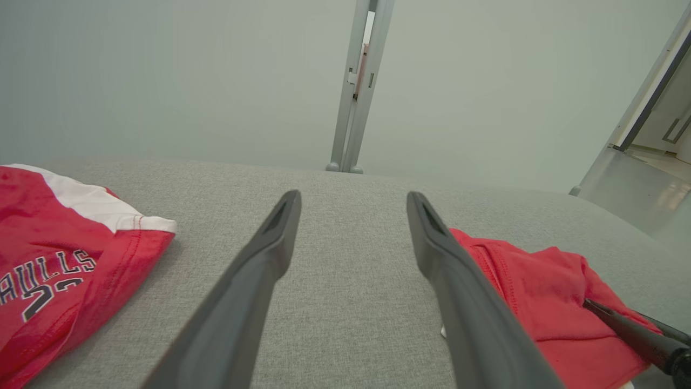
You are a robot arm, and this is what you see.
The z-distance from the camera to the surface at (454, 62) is 0.690 m.
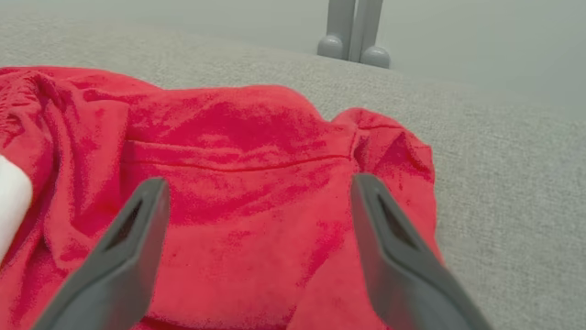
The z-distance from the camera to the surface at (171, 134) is 0.216 m.
